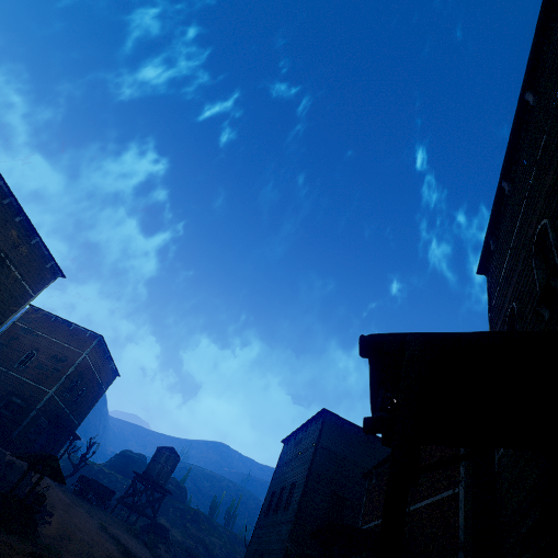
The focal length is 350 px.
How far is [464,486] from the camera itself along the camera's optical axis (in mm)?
8448

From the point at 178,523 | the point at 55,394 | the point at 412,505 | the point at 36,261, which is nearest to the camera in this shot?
the point at 412,505

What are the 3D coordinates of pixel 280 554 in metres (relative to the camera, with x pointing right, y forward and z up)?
(0.05, 17.04, -13.57)

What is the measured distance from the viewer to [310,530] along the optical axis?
17.5 m

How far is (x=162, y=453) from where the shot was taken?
3227 centimetres

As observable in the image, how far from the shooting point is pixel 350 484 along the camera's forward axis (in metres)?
19.4

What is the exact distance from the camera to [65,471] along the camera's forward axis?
1783 inches

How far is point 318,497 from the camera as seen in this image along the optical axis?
60.7ft

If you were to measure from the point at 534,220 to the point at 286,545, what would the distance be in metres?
17.4

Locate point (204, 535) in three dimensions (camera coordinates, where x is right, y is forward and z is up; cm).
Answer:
(-874, 4033, -3009)

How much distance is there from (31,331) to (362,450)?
30576 millimetres

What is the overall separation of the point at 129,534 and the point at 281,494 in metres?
13.8

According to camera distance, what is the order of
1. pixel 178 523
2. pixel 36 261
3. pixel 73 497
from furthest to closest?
pixel 178 523
pixel 73 497
pixel 36 261

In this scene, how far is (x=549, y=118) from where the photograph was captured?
654cm

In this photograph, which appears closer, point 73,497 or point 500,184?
point 500,184

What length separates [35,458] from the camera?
11759 mm

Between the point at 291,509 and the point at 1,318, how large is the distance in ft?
61.9

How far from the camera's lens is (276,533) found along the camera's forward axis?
19.0m

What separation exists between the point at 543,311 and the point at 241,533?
6917 centimetres

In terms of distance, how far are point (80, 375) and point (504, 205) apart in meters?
34.6

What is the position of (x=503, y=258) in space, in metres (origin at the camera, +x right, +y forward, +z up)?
(5.68, 9.05, 0.52)

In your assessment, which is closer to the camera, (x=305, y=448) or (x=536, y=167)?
(x=536, y=167)

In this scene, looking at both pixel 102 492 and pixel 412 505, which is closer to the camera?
pixel 412 505
